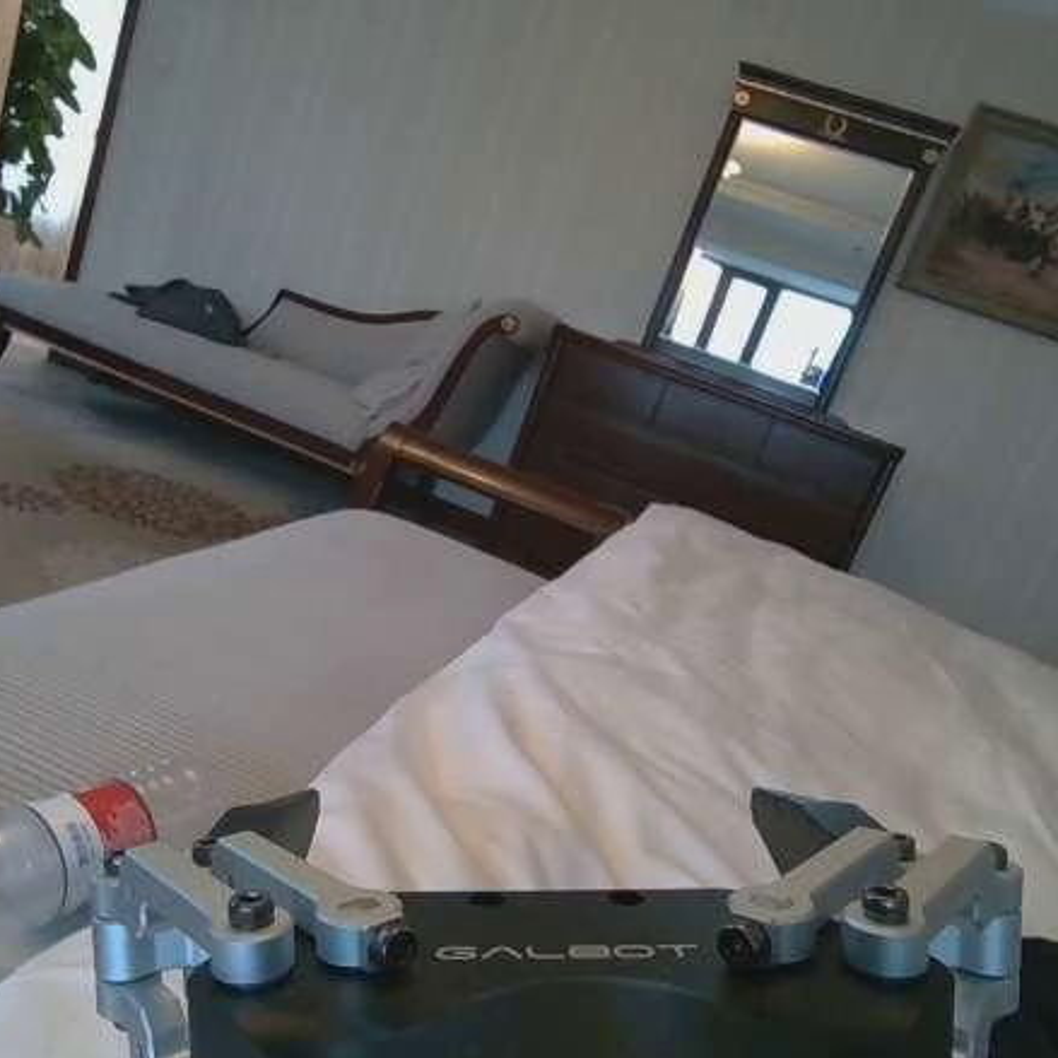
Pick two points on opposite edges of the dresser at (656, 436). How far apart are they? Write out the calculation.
Actual size ≈ 110.9 cm
Endpoints: (535, 392), (872, 515)
Size in pixels = √((872 - 535)² + (515 - 392)²) = 359 px
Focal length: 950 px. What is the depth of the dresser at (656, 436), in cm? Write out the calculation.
Distance = focal length · actual size / size in pixels = 950 · 110.9 / 359 = 293.5 cm
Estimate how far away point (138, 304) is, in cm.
345.5
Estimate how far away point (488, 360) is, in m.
2.908
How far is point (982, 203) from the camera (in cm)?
301.8
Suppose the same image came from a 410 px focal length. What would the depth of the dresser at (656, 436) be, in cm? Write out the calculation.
Distance = focal length · actual size / size in pixels = 410 · 110.9 / 359 = 126.7 cm
